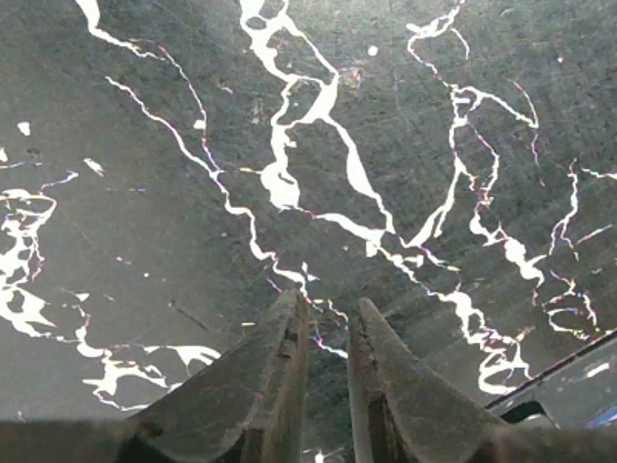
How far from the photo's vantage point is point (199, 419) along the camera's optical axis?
7.9 centimetres

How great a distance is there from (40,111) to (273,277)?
0.105 m

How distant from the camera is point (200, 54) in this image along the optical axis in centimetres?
20.5

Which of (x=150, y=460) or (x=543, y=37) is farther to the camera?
(x=543, y=37)

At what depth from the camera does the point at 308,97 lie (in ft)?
0.725

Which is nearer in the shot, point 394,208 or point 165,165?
point 165,165

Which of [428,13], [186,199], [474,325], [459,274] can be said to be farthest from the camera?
[474,325]

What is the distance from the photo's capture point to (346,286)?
0.275 meters

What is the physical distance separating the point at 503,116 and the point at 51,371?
0.202 m

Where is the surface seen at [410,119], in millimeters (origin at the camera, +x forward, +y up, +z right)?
(234, 40, 36)

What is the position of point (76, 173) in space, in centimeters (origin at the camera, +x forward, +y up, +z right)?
(22.0, 1.9, -7.6)

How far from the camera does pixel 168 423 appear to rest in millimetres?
78

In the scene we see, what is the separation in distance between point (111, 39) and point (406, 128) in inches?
4.04

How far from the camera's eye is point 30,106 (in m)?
0.204

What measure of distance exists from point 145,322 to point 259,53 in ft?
0.387

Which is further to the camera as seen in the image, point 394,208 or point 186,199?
point 394,208

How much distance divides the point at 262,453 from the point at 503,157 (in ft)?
0.671

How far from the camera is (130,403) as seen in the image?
29.1 cm

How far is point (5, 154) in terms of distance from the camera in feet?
0.694

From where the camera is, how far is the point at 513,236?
0.278m

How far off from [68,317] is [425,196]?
14.4cm

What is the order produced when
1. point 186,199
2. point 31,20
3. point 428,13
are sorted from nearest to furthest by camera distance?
point 31,20 < point 428,13 < point 186,199

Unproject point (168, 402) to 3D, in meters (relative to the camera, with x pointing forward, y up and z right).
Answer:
(0.088, -0.022, -0.018)
